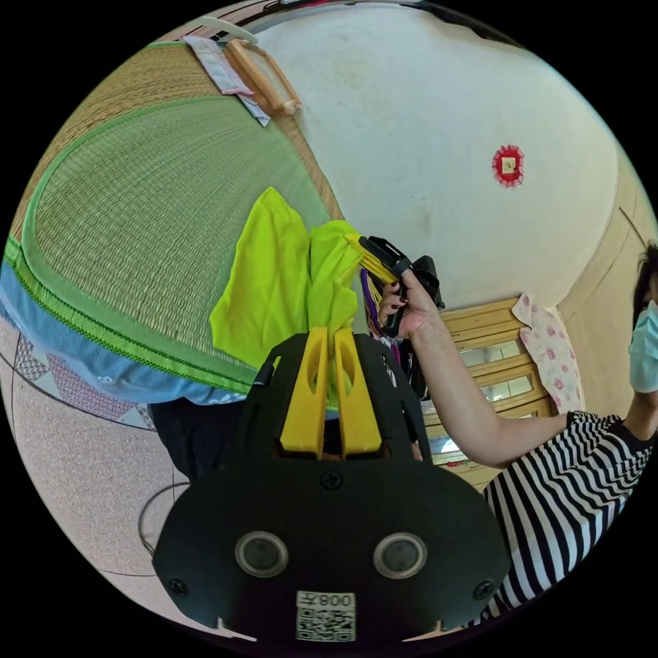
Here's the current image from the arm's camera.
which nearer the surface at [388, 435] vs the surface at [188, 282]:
The surface at [388, 435].
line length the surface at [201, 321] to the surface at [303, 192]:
57.8cm.
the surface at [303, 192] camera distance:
53.2cm.
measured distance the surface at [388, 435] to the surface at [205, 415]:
28.1cm.
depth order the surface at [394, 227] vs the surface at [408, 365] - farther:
The surface at [408, 365].
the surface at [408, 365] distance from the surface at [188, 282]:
151.0cm.
